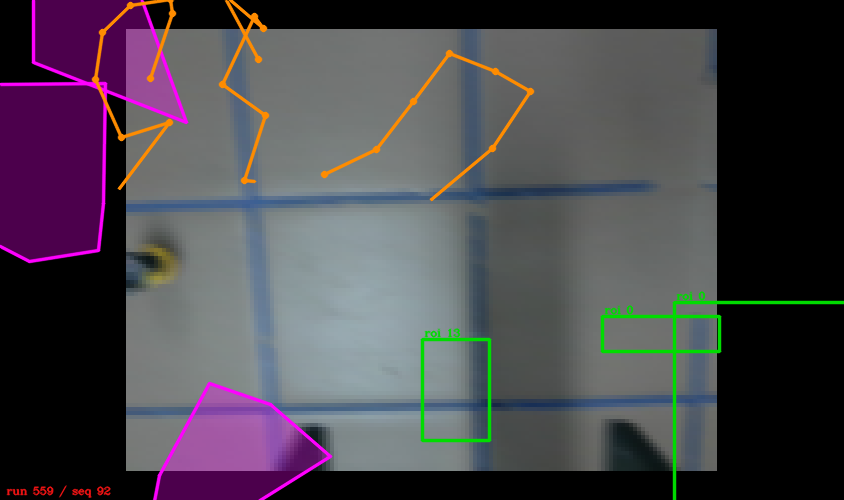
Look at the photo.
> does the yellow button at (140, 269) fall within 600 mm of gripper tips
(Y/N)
Y
